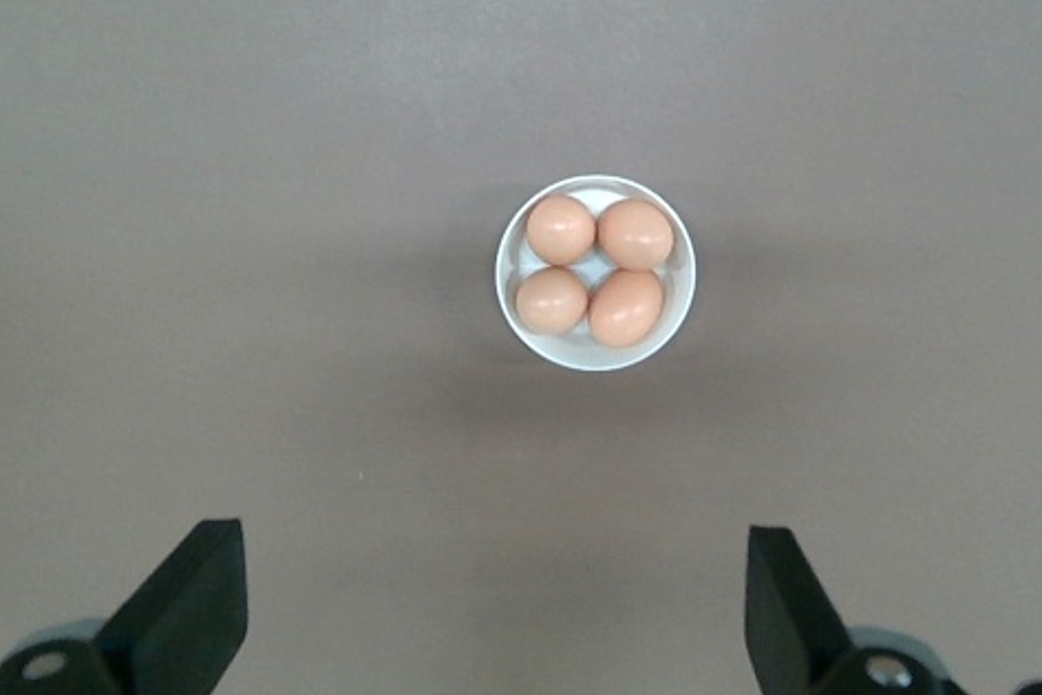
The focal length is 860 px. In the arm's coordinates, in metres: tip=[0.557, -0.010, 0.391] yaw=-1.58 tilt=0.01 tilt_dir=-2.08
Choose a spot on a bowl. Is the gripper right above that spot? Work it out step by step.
Bowl: at (577, 349)
Where the gripper would land: (530, 257)
Gap right in the picture ~ 0.029 m
Gap up in the picture ~ -0.058 m
Picture right, in the arm's axes = (cos(yaw), sin(yaw)) = (cos(-1.58), sin(-1.58)) = (-0.009, -1.000)
Picture up, in the arm's axes = (-sin(yaw), cos(yaw)) = (1.000, -0.009)
Move = gap right * picture right + gap up * picture up = 0.029 * (-0.009, -1.000) + (-0.058) * (1.000, -0.009) = (-0.058, -0.028) m
New position = tip + move = (0.557, -0.010) + (-0.058, -0.028) = (0.499, -0.038) m
Length of the move = sqrt((-0.058)**2 + (-0.028)**2) = 0.064 m
Lined up (within 0.02 m)? 0.064 >= 0.02, so no
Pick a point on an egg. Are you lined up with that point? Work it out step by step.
Egg: at (625, 307)
Where the gripper would land: (530, 257)
Gap right in the picture ~ 0.057 m
Gap up in the picture ~ -0.029 m
Picture right, in the arm's axes = (cos(yaw), sin(yaw)) = (cos(-1.58), sin(-1.58)) = (-0.009, -1.000)
Picture up, in the arm's axes = (-sin(yaw), cos(yaw)) = (1.000, -0.009)
Move = gap right * picture right + gap up * picture up = 0.057 * (-0.009, -1.000) + (-0.029) * (1.000, -0.009) = (-0.030, -0.057) m
New position = tip + move = (0.557, -0.010) + (-0.030, -0.057) = (0.527, -0.067) m
Length of the move = sqrt((-0.030)**2 + (-0.057)**2) = 0.064 m
Lined up (within 0.02 m)? 0.064 >= 0.02, so no
